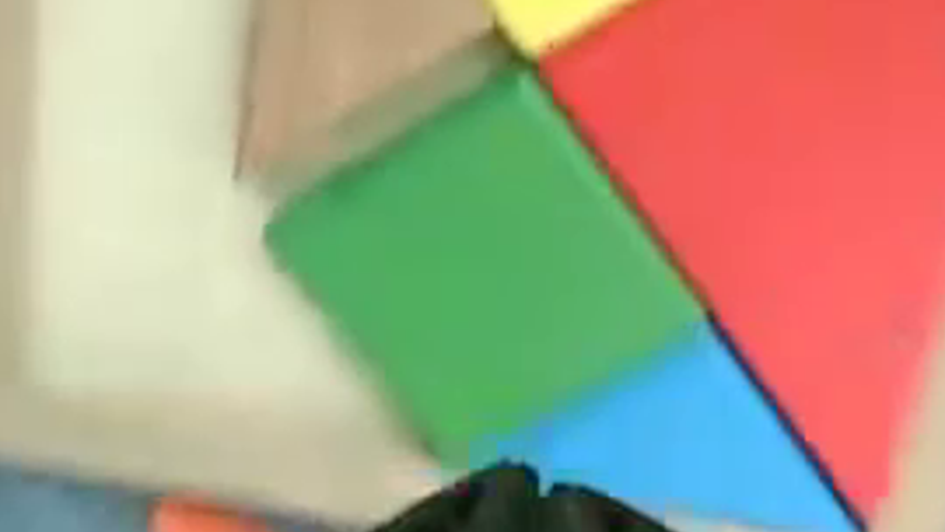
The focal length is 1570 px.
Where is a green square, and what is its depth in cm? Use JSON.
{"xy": [484, 257], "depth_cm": 16.8}
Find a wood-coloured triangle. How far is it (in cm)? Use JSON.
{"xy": [344, 8], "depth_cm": 16.0}
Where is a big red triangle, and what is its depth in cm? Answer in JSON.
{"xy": [855, 96], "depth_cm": 16.1}
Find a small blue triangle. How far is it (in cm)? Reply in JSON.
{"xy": [680, 425], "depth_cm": 17.7}
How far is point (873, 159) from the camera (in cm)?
16.3
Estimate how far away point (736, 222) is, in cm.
16.7
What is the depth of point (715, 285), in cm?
17.0
